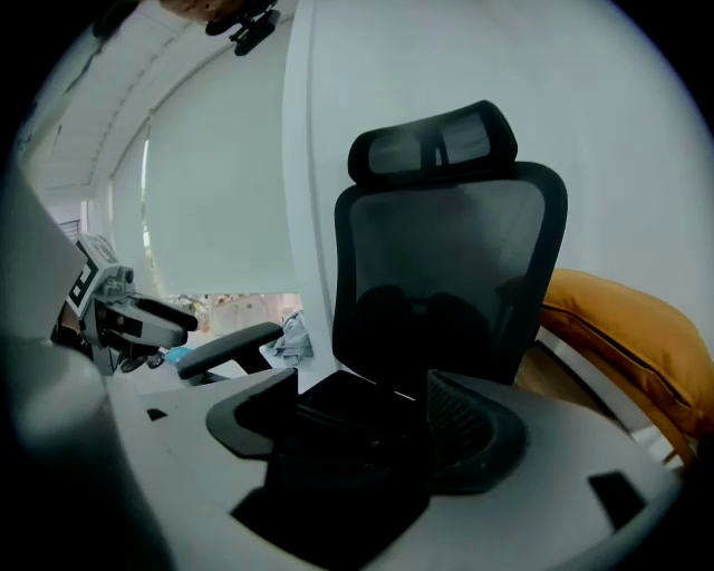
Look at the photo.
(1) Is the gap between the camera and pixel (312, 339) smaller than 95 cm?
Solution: yes
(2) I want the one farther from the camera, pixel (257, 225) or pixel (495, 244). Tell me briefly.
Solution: Pixel (257, 225) is farther.
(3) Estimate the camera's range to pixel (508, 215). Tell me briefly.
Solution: 23.4 cm, roughly.
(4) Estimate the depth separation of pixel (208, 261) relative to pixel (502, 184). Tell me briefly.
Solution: 65.4 cm farther.
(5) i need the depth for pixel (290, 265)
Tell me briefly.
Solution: Depth: 82.1 cm.
